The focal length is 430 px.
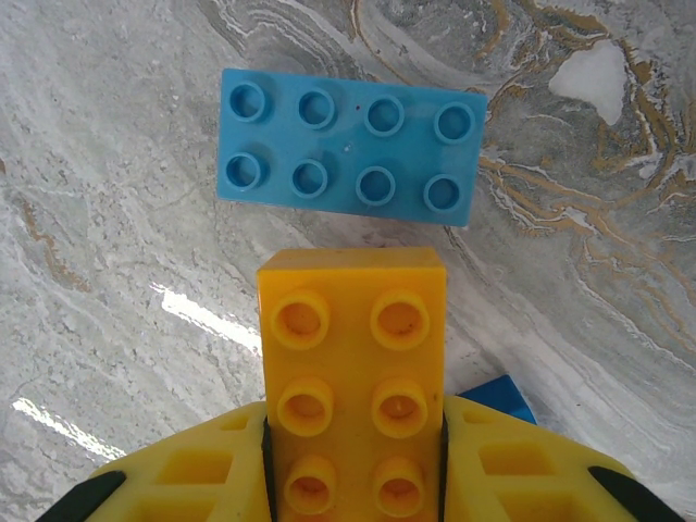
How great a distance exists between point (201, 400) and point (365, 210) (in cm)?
8.8

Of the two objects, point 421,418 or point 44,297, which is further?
point 44,297

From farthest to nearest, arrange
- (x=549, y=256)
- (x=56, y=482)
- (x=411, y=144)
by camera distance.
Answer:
(x=56, y=482)
(x=549, y=256)
(x=411, y=144)

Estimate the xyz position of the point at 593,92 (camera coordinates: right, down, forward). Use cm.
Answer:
(6.6, -4.6, 11.4)

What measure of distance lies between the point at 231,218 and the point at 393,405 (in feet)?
0.256

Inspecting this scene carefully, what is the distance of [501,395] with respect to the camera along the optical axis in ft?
0.410

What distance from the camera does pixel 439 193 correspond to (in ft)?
0.336

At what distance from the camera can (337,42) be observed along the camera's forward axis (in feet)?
0.379

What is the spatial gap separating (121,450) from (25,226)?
0.082 meters

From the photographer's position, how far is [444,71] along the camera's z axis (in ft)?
0.378

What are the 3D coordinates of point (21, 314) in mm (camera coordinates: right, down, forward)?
(-109, 18, 139)

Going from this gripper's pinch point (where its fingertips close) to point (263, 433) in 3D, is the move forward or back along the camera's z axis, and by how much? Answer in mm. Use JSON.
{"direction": "back", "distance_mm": 18}

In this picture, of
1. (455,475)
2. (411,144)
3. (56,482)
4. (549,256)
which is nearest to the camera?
(455,475)

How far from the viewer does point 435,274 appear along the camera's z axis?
7.3 centimetres

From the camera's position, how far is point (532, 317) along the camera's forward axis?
12.9 centimetres

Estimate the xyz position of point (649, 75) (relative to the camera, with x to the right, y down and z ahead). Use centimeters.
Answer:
(8.0, -5.0, 11.2)

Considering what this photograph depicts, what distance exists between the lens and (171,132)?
0.405 ft

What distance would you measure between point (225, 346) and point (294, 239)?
42mm

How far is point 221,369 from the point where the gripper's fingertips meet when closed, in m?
0.063

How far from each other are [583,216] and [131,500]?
125mm

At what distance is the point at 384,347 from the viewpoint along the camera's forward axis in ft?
0.247

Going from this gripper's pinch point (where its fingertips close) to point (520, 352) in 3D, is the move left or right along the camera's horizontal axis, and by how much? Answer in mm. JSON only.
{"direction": "right", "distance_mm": 52}

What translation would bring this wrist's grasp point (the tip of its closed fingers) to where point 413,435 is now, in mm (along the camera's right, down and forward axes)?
(11, -4, -16)

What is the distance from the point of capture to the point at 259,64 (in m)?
0.118

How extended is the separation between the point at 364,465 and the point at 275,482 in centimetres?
1.7

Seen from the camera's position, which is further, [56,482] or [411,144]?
[56,482]

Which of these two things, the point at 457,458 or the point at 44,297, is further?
the point at 44,297
